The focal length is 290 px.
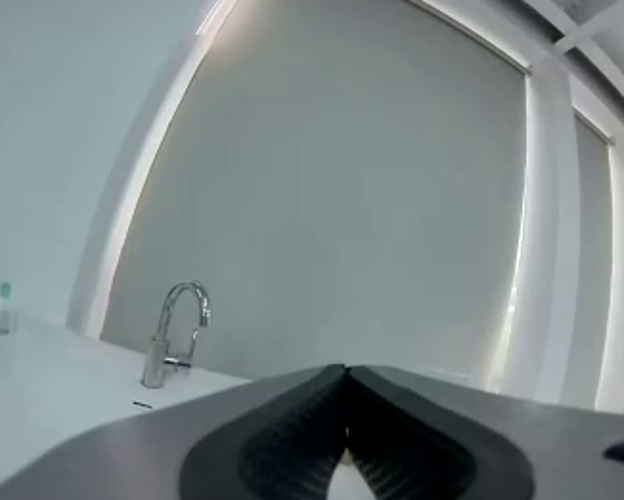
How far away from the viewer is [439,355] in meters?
1.06

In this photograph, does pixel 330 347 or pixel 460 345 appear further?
pixel 460 345

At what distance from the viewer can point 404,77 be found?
3.586 feet

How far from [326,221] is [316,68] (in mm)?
612

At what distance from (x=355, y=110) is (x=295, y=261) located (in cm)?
61.9

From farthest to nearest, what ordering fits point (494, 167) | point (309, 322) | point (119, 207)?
point (494, 167), point (309, 322), point (119, 207)

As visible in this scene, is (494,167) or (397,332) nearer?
(397,332)

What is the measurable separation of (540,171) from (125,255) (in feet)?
6.01

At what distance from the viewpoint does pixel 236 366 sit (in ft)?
2.88

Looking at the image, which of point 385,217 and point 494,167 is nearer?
point 385,217

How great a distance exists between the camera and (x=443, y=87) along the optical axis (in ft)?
3.75

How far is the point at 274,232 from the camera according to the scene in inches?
36.79

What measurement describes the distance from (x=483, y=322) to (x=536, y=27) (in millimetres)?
1789

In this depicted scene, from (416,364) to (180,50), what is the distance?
137.4cm

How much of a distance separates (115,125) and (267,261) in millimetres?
592

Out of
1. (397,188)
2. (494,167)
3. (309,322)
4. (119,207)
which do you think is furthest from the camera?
(494,167)

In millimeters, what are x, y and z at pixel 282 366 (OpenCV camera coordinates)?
(-100, 378, 913)

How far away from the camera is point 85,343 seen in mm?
612

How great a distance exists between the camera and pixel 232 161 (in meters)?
0.92

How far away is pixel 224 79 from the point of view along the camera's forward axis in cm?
92.6

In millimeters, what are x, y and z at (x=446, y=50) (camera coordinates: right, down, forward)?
(670, -1014, 1173)

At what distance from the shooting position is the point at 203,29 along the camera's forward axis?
86.0cm

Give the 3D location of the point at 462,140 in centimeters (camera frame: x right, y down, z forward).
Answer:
(67.6, -49.3, 114.4)
